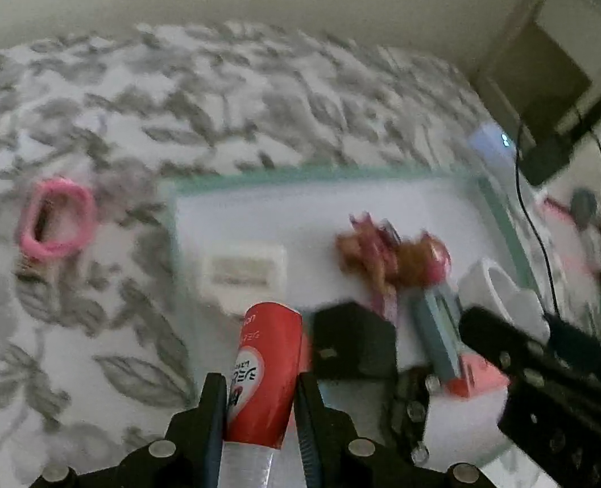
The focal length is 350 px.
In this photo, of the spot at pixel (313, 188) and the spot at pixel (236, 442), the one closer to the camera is the spot at pixel (236, 442).
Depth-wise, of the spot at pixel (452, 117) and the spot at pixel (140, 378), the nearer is the spot at pixel (140, 378).
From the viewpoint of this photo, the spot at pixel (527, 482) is 21 cm away.
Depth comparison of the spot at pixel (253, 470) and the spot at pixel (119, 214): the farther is the spot at pixel (119, 214).
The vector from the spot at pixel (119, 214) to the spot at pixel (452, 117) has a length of 41 cm.
